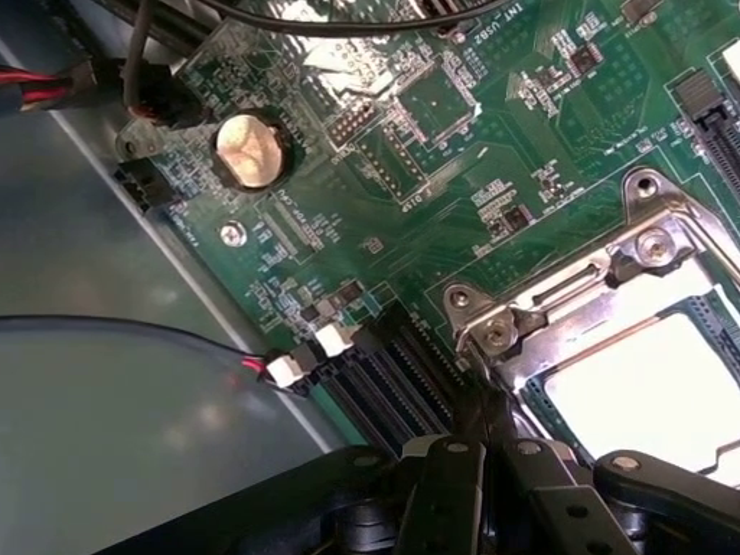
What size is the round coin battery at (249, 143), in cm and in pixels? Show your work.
Physical size ≈ 2.1 cm
Endpoints: (230, 118), (277, 179)
Size in the image = √((277 - 230)² + (179 - 118)²) = 77 px
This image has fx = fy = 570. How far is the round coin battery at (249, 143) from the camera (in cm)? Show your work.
Depth = focal length · physical size / size in the image = 570 · 2.1 / 77 = 15.5 cm
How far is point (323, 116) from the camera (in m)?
0.151
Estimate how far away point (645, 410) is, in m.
0.147
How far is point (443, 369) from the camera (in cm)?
16.6
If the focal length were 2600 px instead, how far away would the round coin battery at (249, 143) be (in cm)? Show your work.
Depth = focal length · physical size / size in the image = 2600 · 2.1 / 77 = 70.9 cm
